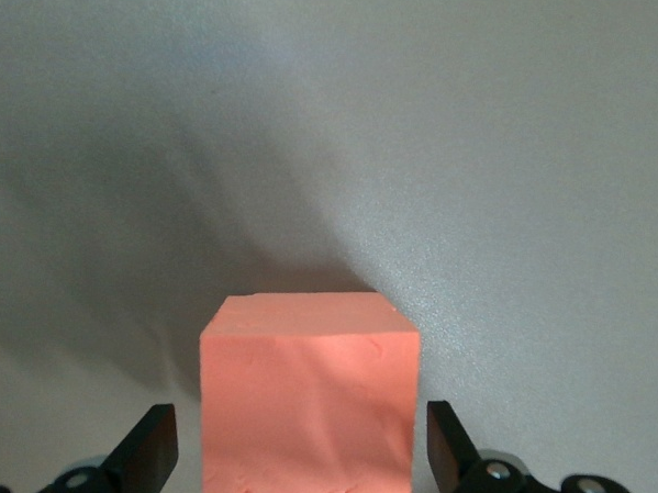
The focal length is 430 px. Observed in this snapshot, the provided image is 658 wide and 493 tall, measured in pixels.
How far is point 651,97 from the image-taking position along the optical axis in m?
0.177

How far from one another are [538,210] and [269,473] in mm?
145

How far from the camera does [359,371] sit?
11.5 cm

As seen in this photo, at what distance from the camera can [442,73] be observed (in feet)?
0.557

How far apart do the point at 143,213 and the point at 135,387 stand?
71 mm

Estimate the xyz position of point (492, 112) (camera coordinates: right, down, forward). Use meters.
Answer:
(0.067, -0.055, 0.173)

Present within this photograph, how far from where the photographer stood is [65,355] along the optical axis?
0.551 ft

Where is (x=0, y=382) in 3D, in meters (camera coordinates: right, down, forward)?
(-0.130, 0.054, 0.167)

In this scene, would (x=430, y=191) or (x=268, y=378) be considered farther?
(x=430, y=191)

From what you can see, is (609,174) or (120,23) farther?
(609,174)

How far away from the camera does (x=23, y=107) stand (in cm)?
15.9

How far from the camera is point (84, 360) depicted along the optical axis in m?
0.169

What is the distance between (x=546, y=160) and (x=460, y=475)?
129mm

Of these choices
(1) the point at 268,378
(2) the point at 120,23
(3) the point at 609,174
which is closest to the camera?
(1) the point at 268,378

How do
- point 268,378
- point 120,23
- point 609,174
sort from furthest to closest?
point 609,174 > point 120,23 > point 268,378

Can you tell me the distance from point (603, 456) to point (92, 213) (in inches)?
9.65

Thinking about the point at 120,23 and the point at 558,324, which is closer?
the point at 120,23

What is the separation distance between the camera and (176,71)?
0.162 m

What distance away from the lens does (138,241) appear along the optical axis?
166mm

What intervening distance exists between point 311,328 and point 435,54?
12.1 centimetres

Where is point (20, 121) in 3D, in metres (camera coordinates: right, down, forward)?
(-0.116, -0.047, 0.159)

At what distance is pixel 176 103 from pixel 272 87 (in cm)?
3.7

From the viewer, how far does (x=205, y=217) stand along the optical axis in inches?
6.60
